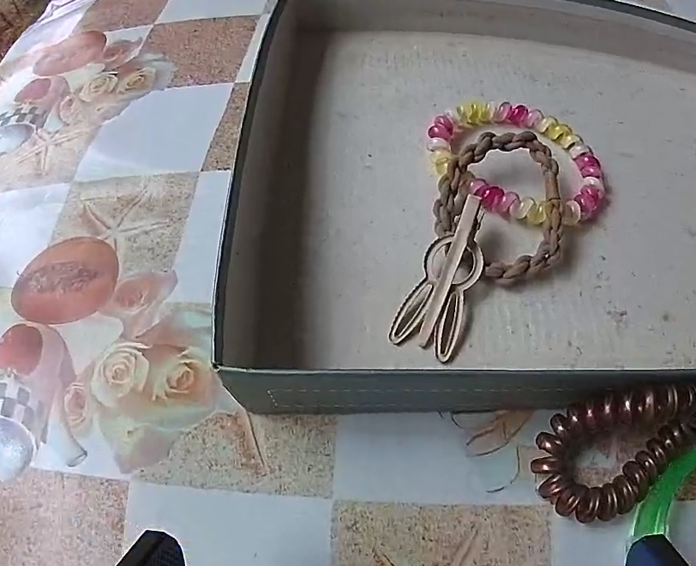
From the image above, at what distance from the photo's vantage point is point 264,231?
0.187 m

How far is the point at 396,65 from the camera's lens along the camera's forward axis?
0.245 m

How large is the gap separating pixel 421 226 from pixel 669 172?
4.81 inches

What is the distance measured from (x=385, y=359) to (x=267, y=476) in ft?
0.170

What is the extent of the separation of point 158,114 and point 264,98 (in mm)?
75

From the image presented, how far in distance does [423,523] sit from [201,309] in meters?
0.104

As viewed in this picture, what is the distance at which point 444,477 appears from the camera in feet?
0.486

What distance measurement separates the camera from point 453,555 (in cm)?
13.5

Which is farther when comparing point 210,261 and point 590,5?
point 590,5

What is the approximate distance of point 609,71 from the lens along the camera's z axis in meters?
0.246

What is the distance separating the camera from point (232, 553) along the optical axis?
13.8 centimetres

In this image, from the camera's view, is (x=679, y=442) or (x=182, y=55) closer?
(x=679, y=442)

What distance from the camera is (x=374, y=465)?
15.1cm

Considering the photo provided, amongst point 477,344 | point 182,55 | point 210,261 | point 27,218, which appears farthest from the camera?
point 182,55

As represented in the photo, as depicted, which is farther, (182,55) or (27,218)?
(182,55)

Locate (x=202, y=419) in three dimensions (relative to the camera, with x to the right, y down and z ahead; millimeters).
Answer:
(-47, 42, 161)

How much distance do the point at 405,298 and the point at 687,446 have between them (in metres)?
0.110

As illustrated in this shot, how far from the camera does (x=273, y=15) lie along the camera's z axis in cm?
22.1

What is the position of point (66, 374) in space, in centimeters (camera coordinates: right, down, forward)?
(-10.3, 2.8, 17.2)

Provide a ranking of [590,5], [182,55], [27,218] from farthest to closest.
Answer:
[182,55], [590,5], [27,218]

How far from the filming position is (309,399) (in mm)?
145

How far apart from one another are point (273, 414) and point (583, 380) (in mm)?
93

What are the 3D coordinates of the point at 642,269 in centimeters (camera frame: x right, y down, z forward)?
(11.0, -0.9, 17.9)
